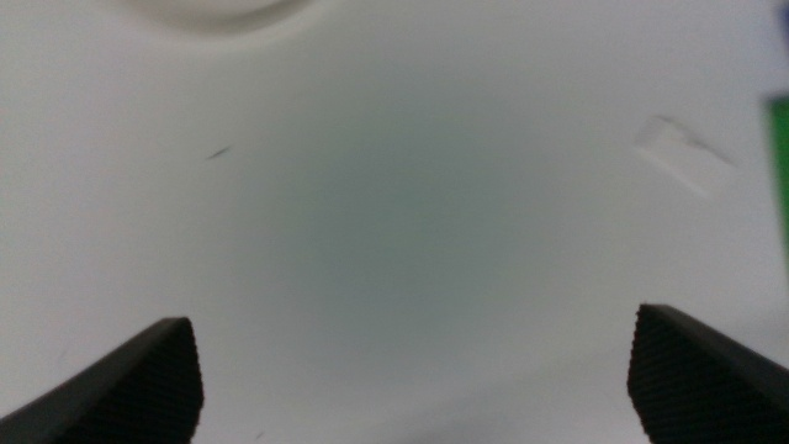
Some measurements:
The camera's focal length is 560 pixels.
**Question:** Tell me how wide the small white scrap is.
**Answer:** Somewhere near 0.026 m.

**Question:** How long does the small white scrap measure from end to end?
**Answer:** close to 0.055 m

